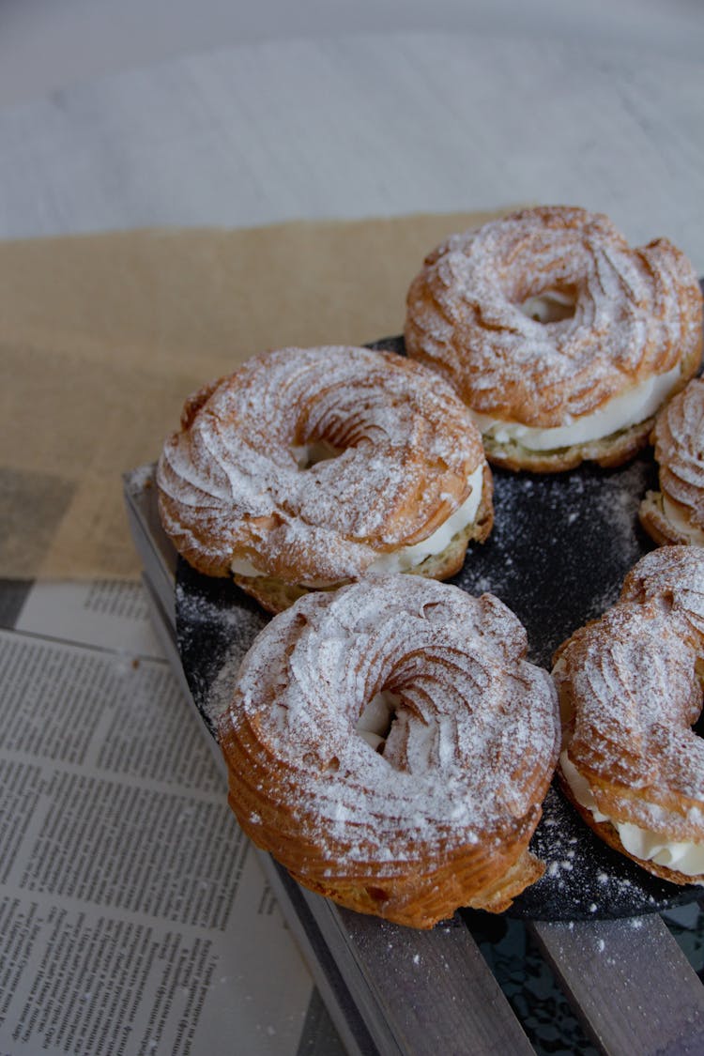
To grasp the golden baked pastry crust near (424, 765), what opening width is needed in m?
=> The real width of the golden baked pastry crust near (424, 765) is roughly 0.085 metres.
Where along the depth axis is the golden baked pastry crust near (424, 765), counting from the camera in m?
=> The depth of the golden baked pastry crust near (424, 765) is 0.430 metres.
